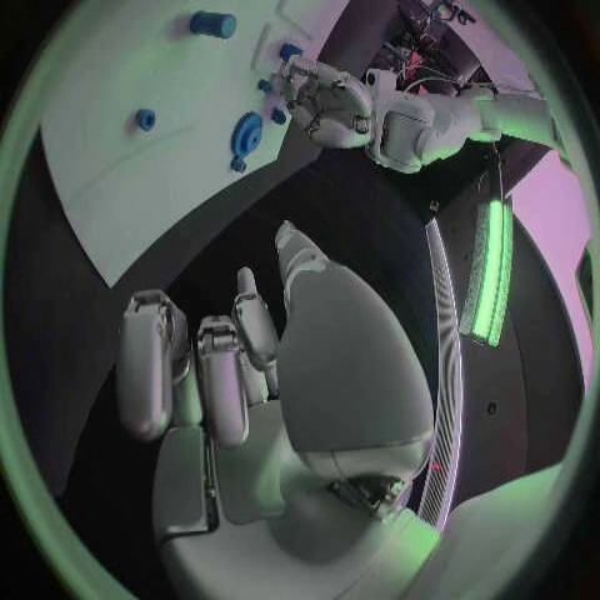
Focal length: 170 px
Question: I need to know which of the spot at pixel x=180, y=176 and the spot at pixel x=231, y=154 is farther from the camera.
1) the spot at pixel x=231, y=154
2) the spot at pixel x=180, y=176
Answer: 1) the spot at pixel x=231, y=154

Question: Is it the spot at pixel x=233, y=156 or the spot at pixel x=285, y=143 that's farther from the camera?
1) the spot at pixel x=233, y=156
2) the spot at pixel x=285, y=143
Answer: 2) the spot at pixel x=285, y=143

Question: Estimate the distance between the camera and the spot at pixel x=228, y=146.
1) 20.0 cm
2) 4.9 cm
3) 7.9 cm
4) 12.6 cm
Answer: 1) 20.0 cm

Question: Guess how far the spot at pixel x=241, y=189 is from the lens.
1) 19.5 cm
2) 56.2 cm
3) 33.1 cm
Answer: 3) 33.1 cm

